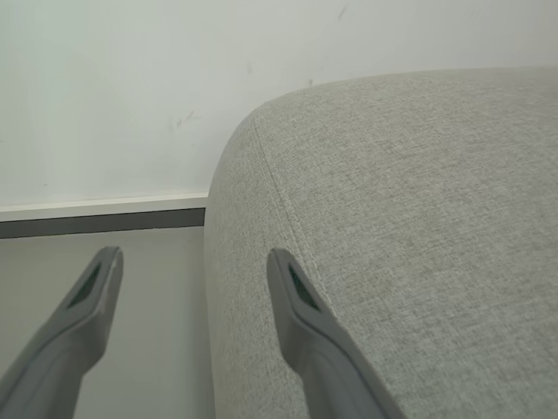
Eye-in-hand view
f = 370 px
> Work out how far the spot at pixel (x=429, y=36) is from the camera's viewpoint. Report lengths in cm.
56.9 centimeters
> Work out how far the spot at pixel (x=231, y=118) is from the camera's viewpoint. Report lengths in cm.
56.6 centimeters
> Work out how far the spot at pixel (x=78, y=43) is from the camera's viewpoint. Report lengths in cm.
45.6 centimeters
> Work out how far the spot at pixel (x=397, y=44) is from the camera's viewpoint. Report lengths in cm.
56.4 centimeters
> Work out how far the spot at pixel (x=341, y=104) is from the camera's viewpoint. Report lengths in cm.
27.5 centimeters
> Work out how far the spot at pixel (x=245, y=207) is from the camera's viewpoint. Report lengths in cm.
23.9 centimeters
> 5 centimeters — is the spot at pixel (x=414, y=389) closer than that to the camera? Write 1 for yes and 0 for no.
0
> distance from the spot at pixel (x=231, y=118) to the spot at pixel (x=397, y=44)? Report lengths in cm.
24.9 centimeters
